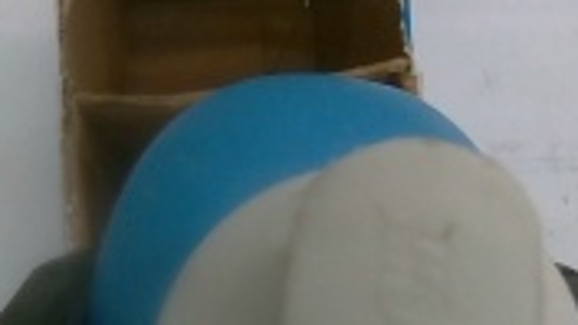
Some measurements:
* **the spot at pixel (254, 67) distance from lens:** 37.5 cm
* **direct distance the spot at pixel (93, 149)–the spot at pixel (116, 11):** 13.8 cm
* **closest between the spot at pixel (4, 4) and the spot at pixel (448, 267):** the spot at pixel (448, 267)
* **deeper object, the spot at pixel (264, 18) vs the spot at pixel (93, 149):** the spot at pixel (264, 18)
* **the spot at pixel (224, 310) vs the spot at pixel (116, 11) farther:** the spot at pixel (116, 11)
* **the spot at pixel (4, 4) to the spot at pixel (254, 67) straight line:** 13.8 cm
* **range the spot at pixel (264, 18) to the spot at pixel (224, 310):** 33.1 cm
